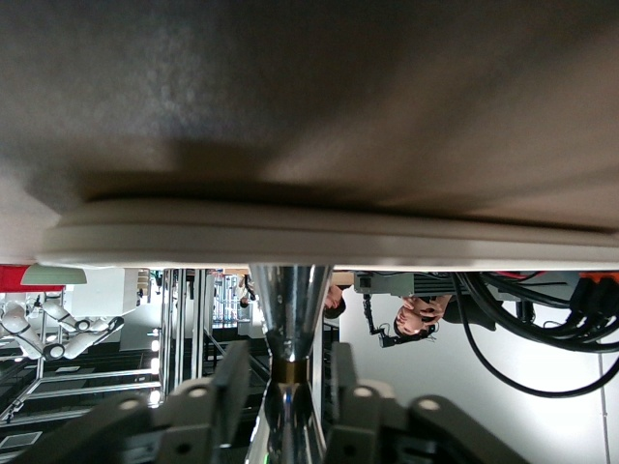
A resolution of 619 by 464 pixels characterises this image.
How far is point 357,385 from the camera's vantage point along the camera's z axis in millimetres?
122

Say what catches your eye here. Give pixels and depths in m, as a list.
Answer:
- jigger (291, 301): 0.101 m

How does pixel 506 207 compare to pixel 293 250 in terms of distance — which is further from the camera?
pixel 506 207

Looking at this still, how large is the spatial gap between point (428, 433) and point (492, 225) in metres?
0.063

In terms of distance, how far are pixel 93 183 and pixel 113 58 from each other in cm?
3.7

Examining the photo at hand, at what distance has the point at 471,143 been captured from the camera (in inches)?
2.58

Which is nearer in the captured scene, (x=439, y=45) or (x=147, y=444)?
(x=439, y=45)

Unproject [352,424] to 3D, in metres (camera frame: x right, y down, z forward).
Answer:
(0.010, 0.050, 0.098)

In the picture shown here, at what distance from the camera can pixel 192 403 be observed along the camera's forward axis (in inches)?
4.40

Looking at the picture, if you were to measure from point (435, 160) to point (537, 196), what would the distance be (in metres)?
0.041

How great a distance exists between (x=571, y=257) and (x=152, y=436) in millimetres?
150

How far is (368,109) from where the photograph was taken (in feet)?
0.174

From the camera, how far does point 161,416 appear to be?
0.113 m

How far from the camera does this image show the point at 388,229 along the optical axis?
0.308 feet

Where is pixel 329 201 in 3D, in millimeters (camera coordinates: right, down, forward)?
(4, -8, 89)

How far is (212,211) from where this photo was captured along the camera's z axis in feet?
0.251

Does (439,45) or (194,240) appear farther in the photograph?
(194,240)

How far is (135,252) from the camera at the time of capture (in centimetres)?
6.9
